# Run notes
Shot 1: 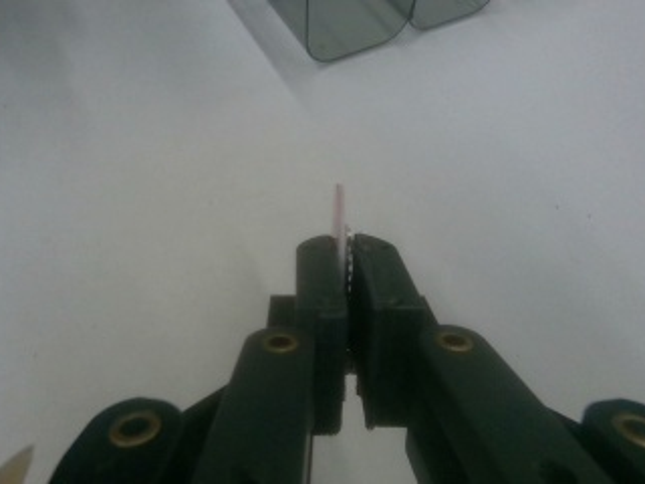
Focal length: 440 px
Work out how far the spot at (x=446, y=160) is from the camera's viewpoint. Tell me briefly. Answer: The depth of the spot at (x=446, y=160) is 7.9 inches.
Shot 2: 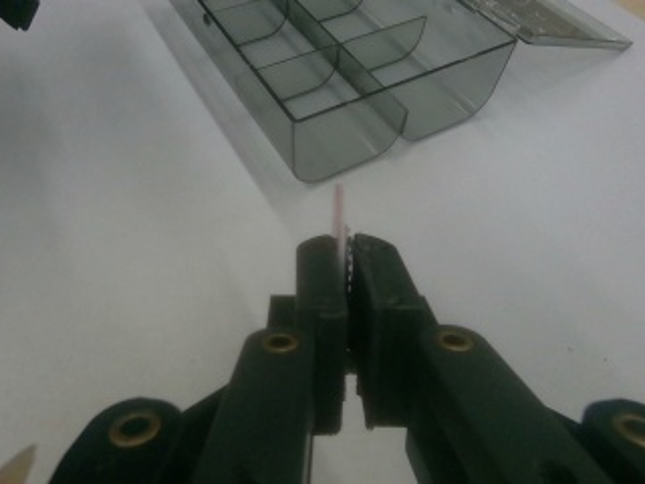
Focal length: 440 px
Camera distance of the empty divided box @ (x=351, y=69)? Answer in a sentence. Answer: In camera coordinates, the empty divided box @ (x=351, y=69) has a depth of 9.3 inches.
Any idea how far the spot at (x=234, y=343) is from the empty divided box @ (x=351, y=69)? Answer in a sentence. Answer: The direct distance between the spot at (x=234, y=343) and the empty divided box @ (x=351, y=69) works out to 6.2 inches.
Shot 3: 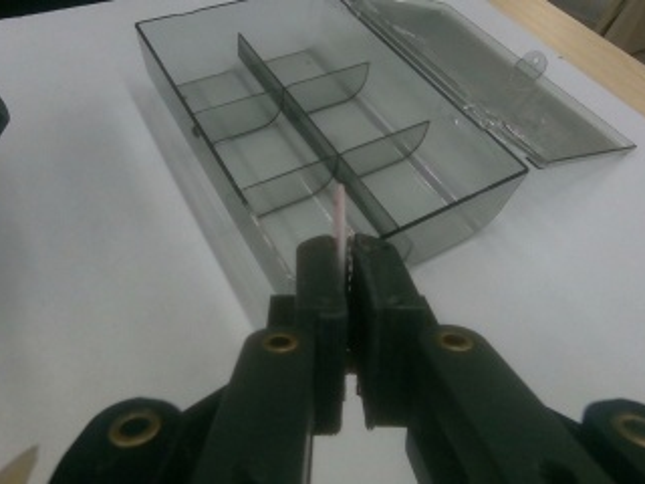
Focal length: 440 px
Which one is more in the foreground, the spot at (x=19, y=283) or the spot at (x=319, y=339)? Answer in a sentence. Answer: For the spot at (x=19, y=283) versus the spot at (x=319, y=339), closer to the camera is the spot at (x=319, y=339).
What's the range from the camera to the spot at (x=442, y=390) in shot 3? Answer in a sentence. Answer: Seen from the camera, the spot at (x=442, y=390) in shot 3 lies at a depth of 2.5 inches.
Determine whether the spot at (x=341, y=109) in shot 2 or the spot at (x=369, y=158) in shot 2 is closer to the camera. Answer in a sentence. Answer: For the spot at (x=341, y=109) in shot 2 versus the spot at (x=369, y=158) in shot 2, closer to the camera is the spot at (x=341, y=109) in shot 2.
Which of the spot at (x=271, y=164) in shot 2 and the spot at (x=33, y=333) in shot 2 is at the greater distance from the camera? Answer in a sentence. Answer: Checking the spot at (x=271, y=164) in shot 2 against the spot at (x=33, y=333) in shot 2, the farther from the camera turns out to be the spot at (x=271, y=164) in shot 2.
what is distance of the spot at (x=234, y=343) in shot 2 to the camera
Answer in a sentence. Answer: The distance between the lens and the spot at (x=234, y=343) in shot 2 is 6.7 inches.
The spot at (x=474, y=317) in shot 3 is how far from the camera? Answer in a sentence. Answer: In camera coordinates, the spot at (x=474, y=317) in shot 3 has a depth of 8.1 inches.
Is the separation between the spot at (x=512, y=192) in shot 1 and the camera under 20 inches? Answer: Yes.
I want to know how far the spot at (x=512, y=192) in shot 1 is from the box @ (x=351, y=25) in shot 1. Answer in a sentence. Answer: The 3D distance between the spot at (x=512, y=192) in shot 1 and the box @ (x=351, y=25) in shot 1 comes to 4.4 inches.
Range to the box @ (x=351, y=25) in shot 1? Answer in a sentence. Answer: From the lens, the box @ (x=351, y=25) in shot 1 is about 8.4 inches away.
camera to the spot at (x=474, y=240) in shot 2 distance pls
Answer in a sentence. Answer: Seen from the camera, the spot at (x=474, y=240) in shot 2 lies at a depth of 8.0 inches.
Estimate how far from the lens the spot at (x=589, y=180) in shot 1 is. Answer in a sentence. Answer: The spot at (x=589, y=180) in shot 1 lies at roughly 7.9 inches from the camera.
